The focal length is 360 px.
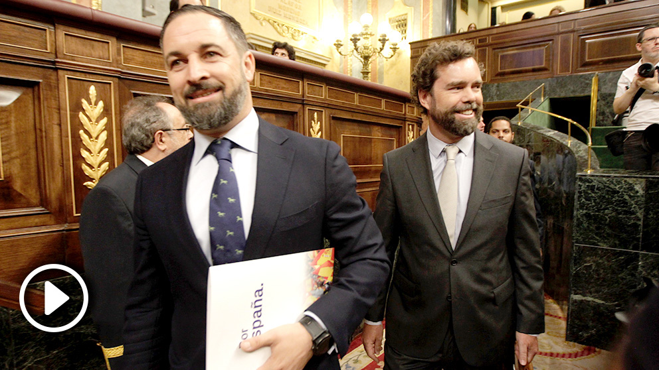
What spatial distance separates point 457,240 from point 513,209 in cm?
27

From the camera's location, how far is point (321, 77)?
3213mm

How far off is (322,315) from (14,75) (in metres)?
1.71

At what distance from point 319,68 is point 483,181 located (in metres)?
2.21

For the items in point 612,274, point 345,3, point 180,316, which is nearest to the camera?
point 180,316

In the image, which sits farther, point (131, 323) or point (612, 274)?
point (612, 274)

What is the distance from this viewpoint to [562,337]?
2889 millimetres

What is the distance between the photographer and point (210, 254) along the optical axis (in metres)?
0.92

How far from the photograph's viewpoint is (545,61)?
755 cm

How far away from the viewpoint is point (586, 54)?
713 cm

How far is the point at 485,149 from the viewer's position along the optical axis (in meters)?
1.48

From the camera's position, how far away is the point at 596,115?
6.93m

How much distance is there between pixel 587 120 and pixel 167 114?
30.0 feet

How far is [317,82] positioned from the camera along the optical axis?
10.5 feet

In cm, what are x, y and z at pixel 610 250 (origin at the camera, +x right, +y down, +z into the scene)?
(196, 46, 252)

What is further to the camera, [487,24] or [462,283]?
[487,24]

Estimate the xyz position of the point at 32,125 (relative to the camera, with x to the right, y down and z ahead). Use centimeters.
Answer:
(-133, -27, 162)

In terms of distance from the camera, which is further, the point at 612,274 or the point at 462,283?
the point at 612,274

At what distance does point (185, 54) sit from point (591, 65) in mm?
8527

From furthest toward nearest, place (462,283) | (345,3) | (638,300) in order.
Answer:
(345,3)
(462,283)
(638,300)

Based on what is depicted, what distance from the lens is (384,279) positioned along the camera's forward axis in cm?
97

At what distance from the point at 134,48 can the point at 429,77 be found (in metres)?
1.58

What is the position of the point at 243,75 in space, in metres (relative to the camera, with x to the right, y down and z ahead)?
(-0.24, -0.30, 1.01)
